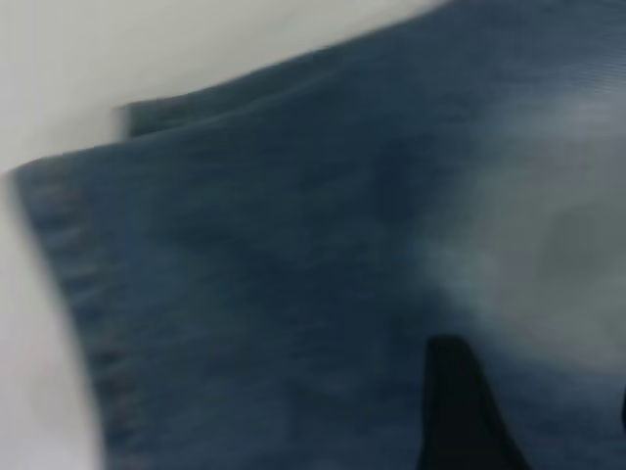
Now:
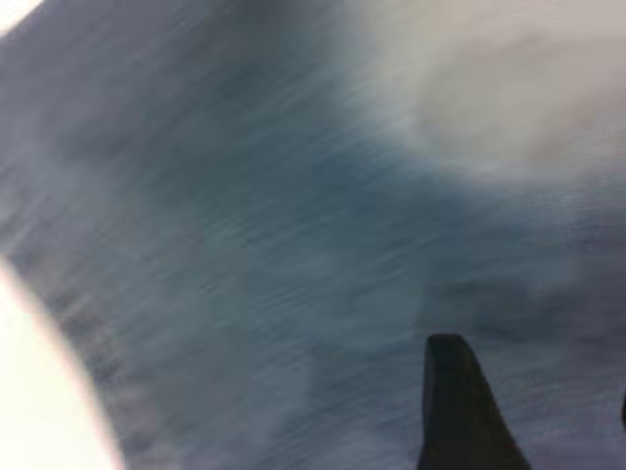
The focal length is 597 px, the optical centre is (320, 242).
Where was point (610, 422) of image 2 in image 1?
on the gripper
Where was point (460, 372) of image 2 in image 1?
on the gripper
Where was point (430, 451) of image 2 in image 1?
on the gripper
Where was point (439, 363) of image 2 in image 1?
on the gripper
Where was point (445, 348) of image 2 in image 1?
on the gripper
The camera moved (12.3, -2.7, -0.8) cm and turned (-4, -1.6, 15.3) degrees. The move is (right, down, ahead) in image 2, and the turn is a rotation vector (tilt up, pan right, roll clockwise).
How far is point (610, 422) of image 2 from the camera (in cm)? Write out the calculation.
Match in image 1: it moves with the camera, so can't triangulate
Estimated depth ≈ 12.0 cm
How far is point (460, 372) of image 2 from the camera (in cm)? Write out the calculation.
Match in image 1: it moves with the camera, so can't triangulate
Estimated depth ≈ 10.7 cm
